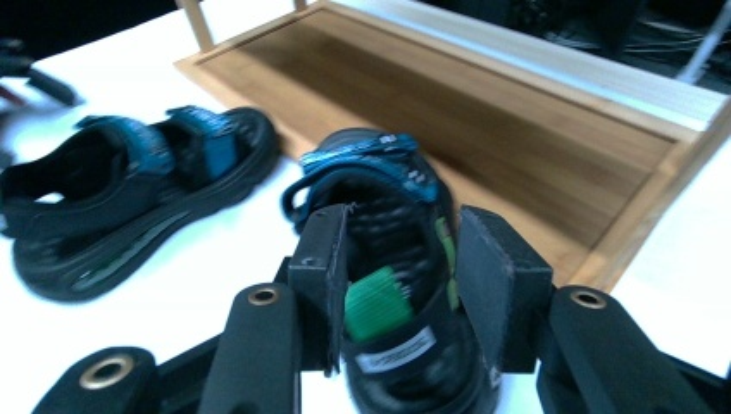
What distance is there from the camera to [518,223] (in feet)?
0.812

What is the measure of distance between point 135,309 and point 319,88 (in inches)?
9.81

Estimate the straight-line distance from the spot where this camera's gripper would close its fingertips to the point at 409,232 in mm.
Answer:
52

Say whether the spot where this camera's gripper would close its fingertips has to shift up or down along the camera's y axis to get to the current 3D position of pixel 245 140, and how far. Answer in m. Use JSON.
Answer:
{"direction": "up", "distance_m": 0.057}

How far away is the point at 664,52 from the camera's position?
1.639 metres

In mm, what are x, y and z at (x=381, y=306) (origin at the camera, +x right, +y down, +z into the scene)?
(6, 35, 132)

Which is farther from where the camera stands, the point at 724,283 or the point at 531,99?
the point at 531,99

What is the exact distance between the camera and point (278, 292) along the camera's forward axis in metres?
0.068

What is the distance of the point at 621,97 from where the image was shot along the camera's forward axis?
1.098 feet

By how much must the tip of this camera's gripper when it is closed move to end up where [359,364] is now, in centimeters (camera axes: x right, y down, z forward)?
(-1.1, 5.5, 3.3)

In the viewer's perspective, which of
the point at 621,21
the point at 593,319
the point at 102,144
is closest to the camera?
the point at 593,319

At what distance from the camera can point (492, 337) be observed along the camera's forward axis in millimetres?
78

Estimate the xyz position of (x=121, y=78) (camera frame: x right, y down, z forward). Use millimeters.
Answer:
(-287, -151, 439)

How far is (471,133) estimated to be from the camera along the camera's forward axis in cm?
31.0

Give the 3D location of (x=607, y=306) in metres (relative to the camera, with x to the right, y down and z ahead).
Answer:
(0.042, 0.017, 0.064)

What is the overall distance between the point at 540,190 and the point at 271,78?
0.284m

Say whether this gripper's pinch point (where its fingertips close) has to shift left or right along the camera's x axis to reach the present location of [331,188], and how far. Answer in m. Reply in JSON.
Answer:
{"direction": "left", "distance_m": 0.024}

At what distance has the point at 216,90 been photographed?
37.9 centimetres

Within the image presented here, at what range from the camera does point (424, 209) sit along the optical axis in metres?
0.167

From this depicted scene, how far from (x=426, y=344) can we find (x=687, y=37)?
222.6 centimetres

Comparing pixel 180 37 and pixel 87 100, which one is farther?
pixel 180 37

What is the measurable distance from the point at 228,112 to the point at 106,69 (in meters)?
0.273

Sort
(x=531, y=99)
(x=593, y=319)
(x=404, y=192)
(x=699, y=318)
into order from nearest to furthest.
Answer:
1. (x=593, y=319)
2. (x=404, y=192)
3. (x=699, y=318)
4. (x=531, y=99)

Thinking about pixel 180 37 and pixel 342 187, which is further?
pixel 180 37

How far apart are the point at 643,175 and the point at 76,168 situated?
15.39 inches

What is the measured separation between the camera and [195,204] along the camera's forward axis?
0.264m

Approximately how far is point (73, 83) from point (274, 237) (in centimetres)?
37.3
